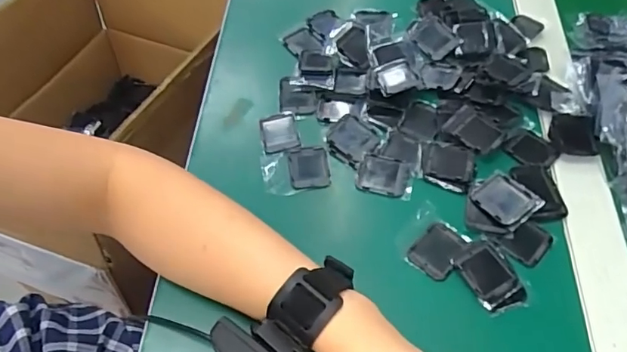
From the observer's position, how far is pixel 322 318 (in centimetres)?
28.5

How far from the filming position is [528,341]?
1.084 ft

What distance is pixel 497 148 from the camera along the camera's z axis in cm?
40.7

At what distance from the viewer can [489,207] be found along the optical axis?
37.5 centimetres

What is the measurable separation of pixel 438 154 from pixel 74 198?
28.0 centimetres

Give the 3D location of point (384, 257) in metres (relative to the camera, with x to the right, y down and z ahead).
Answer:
(0.053, 0.061, 0.367)

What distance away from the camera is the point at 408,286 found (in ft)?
1.179

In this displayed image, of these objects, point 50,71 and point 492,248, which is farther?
point 50,71

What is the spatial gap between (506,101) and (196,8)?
1.784ft

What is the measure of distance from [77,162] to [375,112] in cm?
24.0

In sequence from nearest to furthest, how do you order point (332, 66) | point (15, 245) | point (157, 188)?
point (157, 188) → point (332, 66) → point (15, 245)

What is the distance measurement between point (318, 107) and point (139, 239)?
0.637 feet

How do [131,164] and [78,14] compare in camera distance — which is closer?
[131,164]

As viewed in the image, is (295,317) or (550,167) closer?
(295,317)

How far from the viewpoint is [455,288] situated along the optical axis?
35.1cm

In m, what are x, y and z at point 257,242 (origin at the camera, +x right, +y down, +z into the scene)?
(-0.035, 0.043, 0.316)

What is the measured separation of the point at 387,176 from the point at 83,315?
37.0cm

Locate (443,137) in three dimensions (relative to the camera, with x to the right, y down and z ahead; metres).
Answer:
(0.108, -0.032, 0.414)

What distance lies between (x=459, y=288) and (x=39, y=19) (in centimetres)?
75.6

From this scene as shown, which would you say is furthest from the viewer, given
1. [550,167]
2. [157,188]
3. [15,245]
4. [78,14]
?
[78,14]

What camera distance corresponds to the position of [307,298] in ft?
0.949

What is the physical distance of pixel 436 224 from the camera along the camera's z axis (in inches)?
14.81

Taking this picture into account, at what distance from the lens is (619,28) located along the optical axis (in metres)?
0.481
